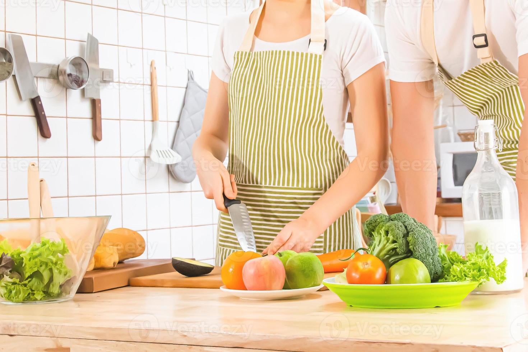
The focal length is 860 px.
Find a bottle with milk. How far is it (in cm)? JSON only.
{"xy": [492, 210], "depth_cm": 147.9}
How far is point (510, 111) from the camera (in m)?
1.97
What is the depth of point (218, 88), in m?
2.22
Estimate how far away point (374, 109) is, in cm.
198.2
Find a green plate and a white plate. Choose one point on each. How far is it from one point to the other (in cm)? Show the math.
Green plate: pixel (402, 294), depth ~ 136.2 cm
White plate: pixel (271, 293), depth ~ 149.9 cm
Offset in the image plane ~ 20.8 cm
Depth offset = 149.9 - 136.2 = 13.7 cm
Total distance = sqrt(offset in the image plane**2 + depth offset**2) = sqrt(20.8**2 + 13.7**2) = 24.9 cm
